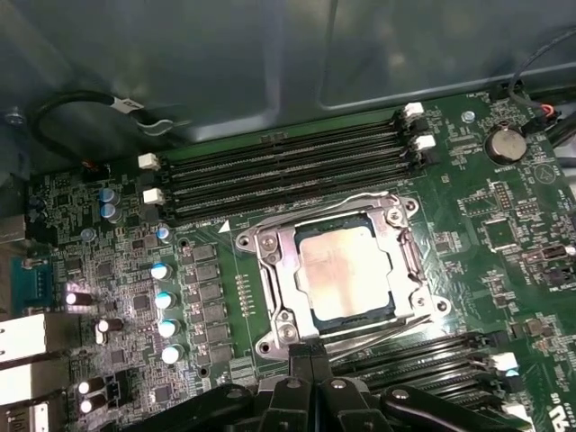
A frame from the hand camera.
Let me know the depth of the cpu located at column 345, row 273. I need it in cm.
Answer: 18.2 centimetres
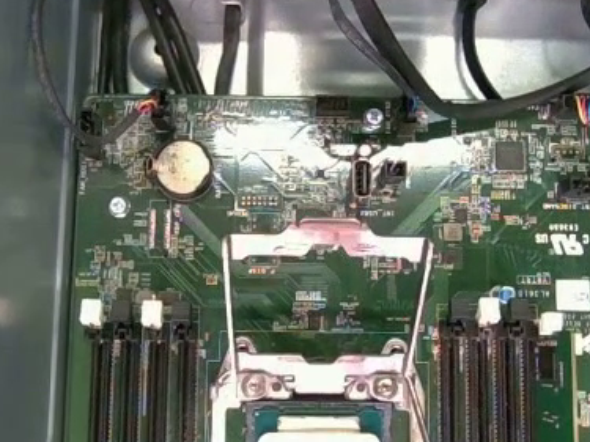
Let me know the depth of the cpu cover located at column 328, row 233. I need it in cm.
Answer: 23.1 centimetres
